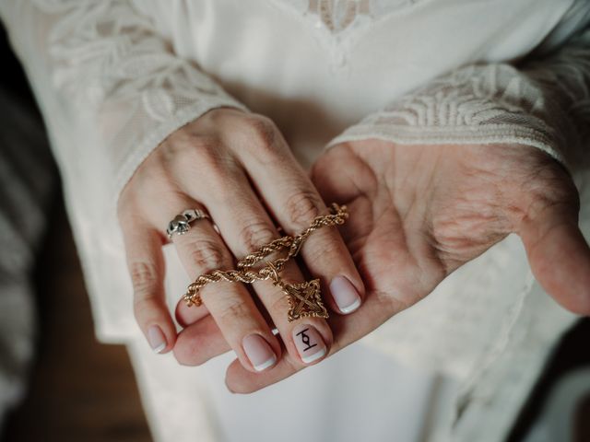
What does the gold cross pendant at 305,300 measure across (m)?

0.020m

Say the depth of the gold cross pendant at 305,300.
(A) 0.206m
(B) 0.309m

B

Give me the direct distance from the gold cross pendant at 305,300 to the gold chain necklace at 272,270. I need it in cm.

1.9cm

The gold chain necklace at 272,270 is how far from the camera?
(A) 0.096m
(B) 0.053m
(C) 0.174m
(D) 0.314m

D

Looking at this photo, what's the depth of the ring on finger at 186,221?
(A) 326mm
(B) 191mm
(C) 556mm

A

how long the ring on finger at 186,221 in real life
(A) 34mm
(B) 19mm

B

